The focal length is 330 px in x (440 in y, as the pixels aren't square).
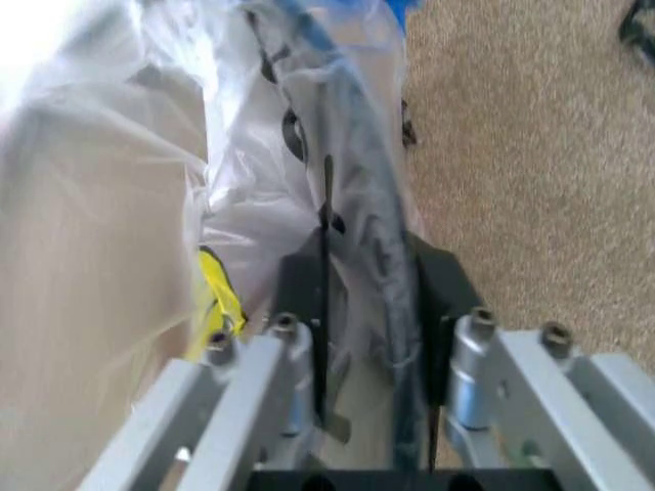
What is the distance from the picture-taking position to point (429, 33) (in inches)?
14.20

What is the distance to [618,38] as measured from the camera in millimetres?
290

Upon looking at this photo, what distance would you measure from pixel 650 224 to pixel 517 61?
15.5cm

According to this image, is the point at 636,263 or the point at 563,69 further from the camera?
the point at 563,69

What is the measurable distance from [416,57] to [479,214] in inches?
5.84

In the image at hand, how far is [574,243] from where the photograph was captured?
28.5 cm

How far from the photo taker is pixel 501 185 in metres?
0.315

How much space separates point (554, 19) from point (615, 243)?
167 mm

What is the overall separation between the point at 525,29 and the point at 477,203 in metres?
0.138

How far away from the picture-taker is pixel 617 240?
0.273 meters

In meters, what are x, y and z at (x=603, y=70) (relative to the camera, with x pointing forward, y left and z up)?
(0.292, -0.250, 0.120)

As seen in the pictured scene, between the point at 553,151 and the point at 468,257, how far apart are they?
103 millimetres

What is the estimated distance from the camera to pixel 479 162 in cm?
32.6

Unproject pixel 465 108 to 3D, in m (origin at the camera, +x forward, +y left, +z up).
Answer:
(0.337, -0.144, 0.107)

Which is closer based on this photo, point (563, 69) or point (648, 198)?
point (648, 198)

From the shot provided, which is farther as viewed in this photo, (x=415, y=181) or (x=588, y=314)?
(x=415, y=181)

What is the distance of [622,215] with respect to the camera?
0.274 metres

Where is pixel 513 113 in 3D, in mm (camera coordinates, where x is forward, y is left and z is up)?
(318, -184, 99)

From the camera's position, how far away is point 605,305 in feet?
0.889

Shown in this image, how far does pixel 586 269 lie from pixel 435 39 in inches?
8.85

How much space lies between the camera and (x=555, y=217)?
294 millimetres
